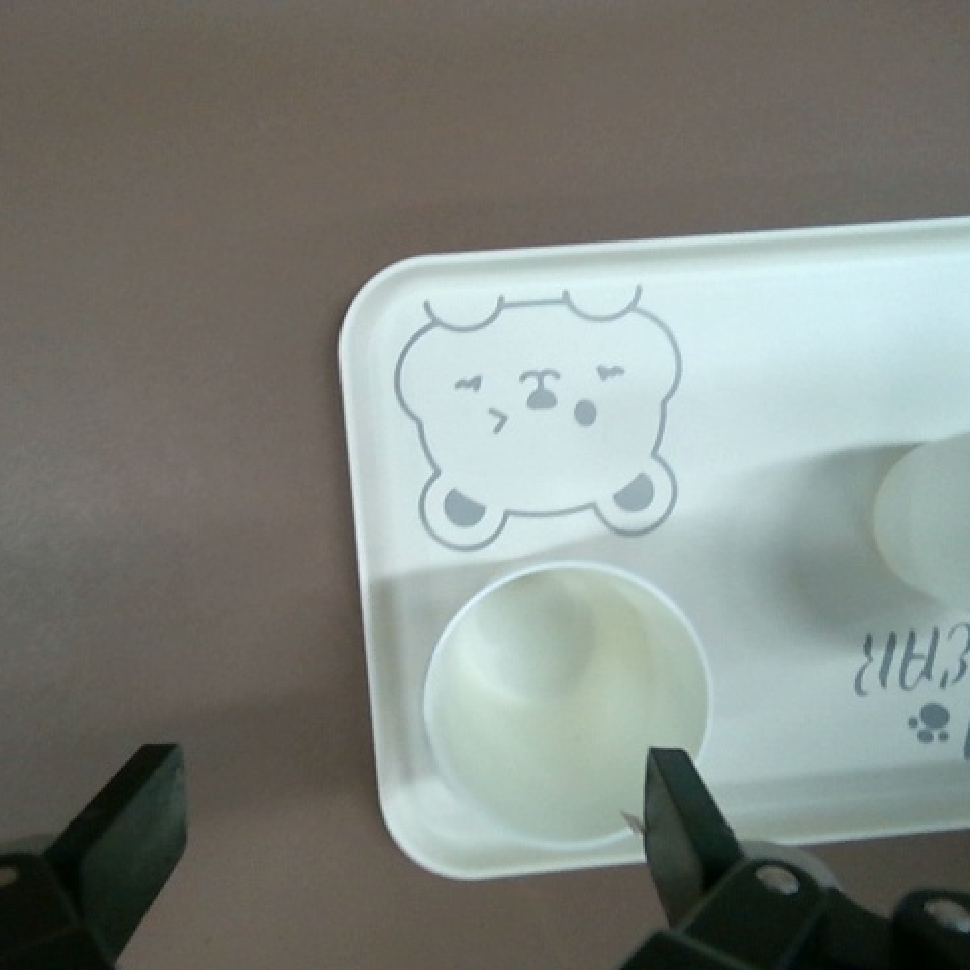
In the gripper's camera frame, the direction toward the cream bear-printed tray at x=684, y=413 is up.
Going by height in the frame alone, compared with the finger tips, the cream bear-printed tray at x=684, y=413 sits higher.
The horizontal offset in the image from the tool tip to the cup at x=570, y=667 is 0.049m to the right.
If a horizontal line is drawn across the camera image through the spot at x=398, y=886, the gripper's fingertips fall above it.
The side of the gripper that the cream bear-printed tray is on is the right.
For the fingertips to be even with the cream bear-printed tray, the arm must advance 0.128m.
